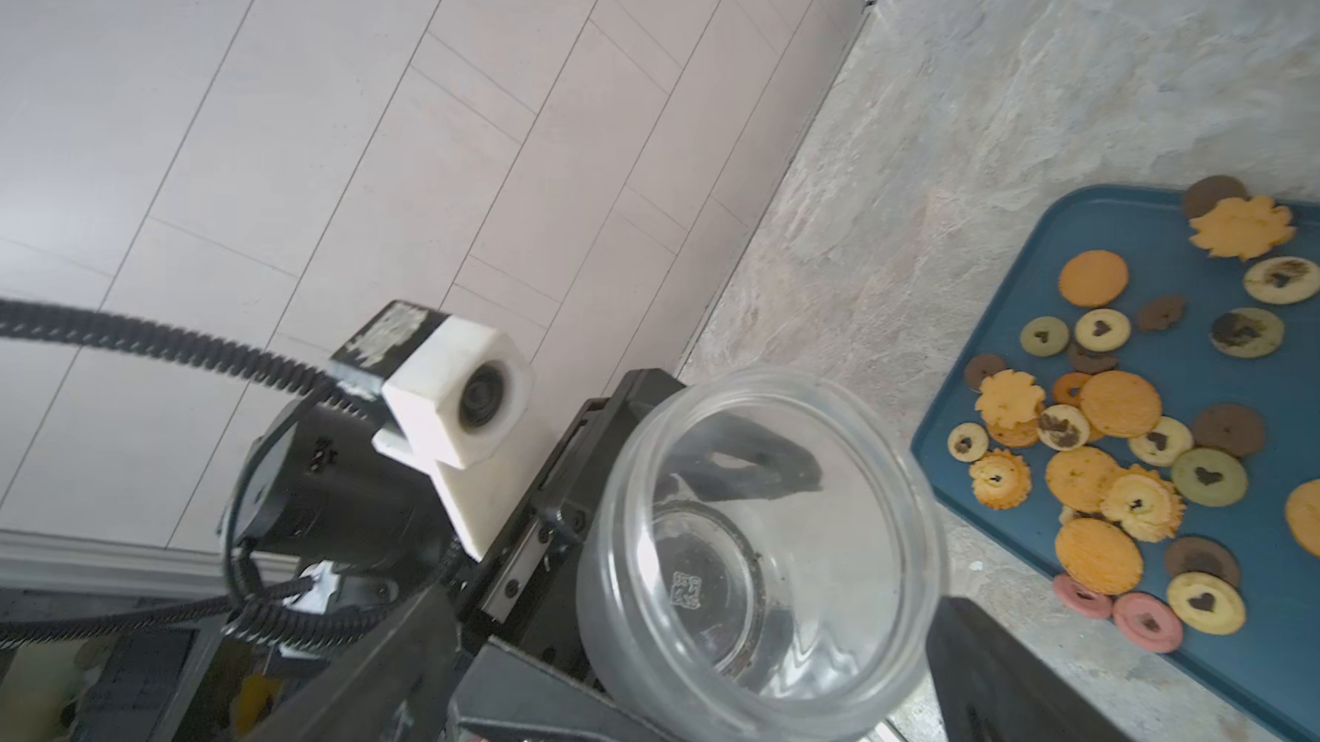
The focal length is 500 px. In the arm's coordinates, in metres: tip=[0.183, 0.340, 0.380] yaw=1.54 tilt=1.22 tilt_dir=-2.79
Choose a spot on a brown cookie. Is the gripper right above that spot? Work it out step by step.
Brown cookie: at (1226, 428)
Spot straight below the gripper: (1112, 675)
Offset right in the picture: about 0.106 m
Offset up in the picture: about 0.119 m
Picture right, in the arm's axes = (cos(yaw), sin(yaw)) = (cos(1.54), sin(1.54)) = (0.031, 1.000)
Picture up, in the arm's axes = (-sin(yaw), cos(yaw)) = (-1.000, 0.031)
Move = offset right * picture right + offset up * picture up = 0.106 * (0.031, 1.000) + 0.119 * (-1.000, 0.031) = (-0.116, 0.110) m
Target = tip + move = (0.183, 0.340) + (-0.116, 0.110) = (0.067, 0.450) m
Length of the move = sqrt((-0.116)^2 + 0.110^2) = 0.160 m
Lined up (within 0.02 m)? 0.160 >= 0.02, so no
